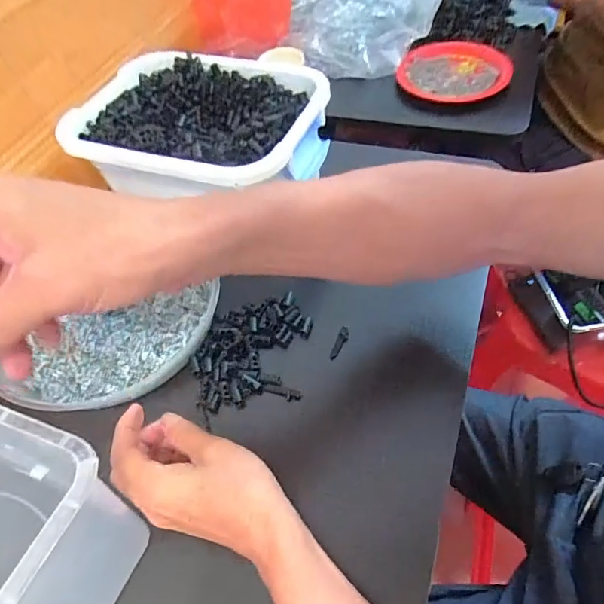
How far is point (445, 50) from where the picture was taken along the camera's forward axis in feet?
2.382

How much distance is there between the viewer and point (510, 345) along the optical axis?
2.446ft

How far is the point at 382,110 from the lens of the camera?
2.249ft

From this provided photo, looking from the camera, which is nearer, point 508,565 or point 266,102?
point 266,102

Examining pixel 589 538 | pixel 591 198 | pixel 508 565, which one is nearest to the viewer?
pixel 591 198

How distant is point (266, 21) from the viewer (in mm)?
734

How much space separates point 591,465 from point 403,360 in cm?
24.2

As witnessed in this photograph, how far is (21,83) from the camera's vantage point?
1.651 ft

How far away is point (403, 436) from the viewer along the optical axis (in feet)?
1.763

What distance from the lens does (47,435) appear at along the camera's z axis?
23.7 centimetres

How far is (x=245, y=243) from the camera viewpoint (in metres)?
0.238

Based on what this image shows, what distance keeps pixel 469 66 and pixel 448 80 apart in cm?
4.7

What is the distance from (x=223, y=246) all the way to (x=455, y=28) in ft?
2.389

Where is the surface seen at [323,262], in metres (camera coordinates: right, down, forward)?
(0.016, -0.024, 0.282)

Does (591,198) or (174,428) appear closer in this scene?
(591,198)

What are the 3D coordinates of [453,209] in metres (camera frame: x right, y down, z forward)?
(0.103, -0.060, 0.287)

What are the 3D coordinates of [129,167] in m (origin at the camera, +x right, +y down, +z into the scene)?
(-0.161, -0.124, 0.441)

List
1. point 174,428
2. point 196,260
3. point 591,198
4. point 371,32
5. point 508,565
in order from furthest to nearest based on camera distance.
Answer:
point 371,32 → point 508,565 → point 174,428 → point 591,198 → point 196,260

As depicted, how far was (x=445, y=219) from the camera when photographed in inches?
11.38

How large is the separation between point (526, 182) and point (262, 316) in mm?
263

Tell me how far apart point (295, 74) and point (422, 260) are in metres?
0.307

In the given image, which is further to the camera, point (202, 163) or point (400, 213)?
point (202, 163)

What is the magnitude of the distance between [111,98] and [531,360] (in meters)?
0.740
